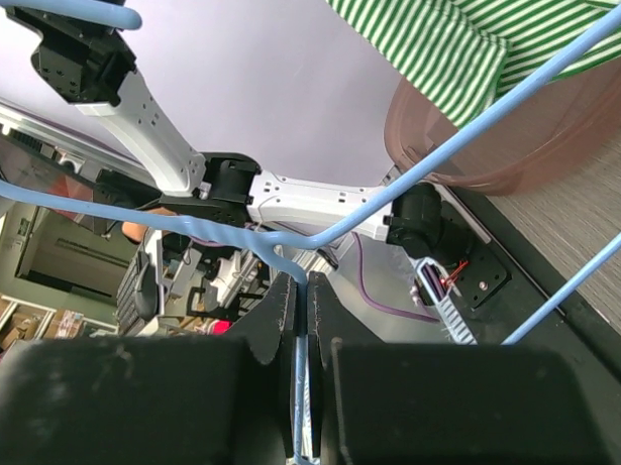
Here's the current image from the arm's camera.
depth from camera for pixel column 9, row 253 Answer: 4.107 m
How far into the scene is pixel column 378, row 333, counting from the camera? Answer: 0.085 m
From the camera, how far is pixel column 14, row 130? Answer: 0.686 m
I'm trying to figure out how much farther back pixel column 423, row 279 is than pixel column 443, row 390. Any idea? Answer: 0.611 m
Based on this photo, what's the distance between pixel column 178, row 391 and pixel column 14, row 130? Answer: 0.848 m
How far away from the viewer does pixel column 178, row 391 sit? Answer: 0.035 m
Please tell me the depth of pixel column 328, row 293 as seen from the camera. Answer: 0.115 m
